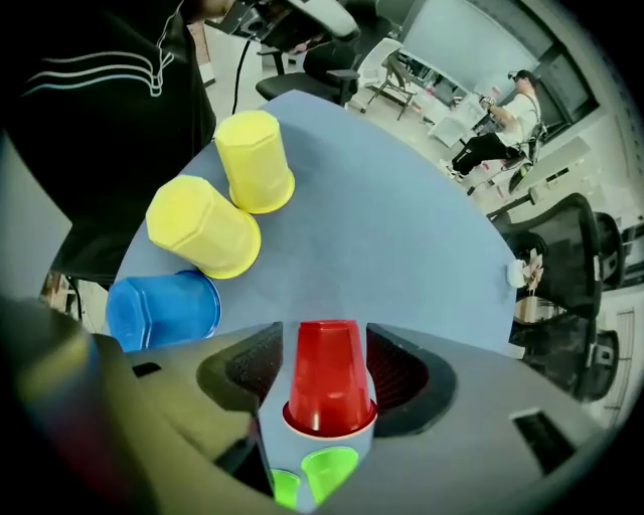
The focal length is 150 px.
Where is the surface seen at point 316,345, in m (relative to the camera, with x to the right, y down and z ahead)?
(-0.006, 0.063, 0.093)

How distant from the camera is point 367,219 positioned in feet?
0.582

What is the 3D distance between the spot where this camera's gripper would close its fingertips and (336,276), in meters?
0.060

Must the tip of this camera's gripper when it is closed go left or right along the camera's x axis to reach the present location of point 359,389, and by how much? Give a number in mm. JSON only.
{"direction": "right", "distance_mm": 31}

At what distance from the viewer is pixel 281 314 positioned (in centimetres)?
13.9

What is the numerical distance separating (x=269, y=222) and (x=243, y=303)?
8.7cm

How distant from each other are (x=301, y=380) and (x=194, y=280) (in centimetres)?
13.4

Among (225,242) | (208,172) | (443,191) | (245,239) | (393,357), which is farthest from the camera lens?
(443,191)

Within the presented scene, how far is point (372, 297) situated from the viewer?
6.22 inches

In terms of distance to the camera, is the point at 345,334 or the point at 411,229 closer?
the point at 345,334

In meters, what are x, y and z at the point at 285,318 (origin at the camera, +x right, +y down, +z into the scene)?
(-0.040, 0.065, 0.139)

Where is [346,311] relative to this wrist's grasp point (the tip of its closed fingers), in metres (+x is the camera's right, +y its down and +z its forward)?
(0.028, 0.008, 0.044)

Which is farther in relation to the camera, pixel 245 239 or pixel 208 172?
pixel 208 172

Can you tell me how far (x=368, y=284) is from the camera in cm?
16.0

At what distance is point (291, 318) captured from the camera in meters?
0.140

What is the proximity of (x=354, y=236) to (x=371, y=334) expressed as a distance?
10.4 cm

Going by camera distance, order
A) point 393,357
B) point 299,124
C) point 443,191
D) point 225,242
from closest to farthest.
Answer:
point 393,357, point 225,242, point 299,124, point 443,191

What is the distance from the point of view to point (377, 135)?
22.3cm

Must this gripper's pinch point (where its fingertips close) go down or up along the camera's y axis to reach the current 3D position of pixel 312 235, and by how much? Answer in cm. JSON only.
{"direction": "up", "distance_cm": 7.0}

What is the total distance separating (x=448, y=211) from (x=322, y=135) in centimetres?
24.1

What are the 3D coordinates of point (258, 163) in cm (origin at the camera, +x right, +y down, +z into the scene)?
(-5.2, -6.7, 10.0)

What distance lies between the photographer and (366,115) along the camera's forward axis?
4.667 ft

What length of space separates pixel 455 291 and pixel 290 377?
0.245 metres

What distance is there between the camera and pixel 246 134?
0.083 metres

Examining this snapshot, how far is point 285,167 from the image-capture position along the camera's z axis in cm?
13.2

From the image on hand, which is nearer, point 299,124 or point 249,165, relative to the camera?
point 249,165
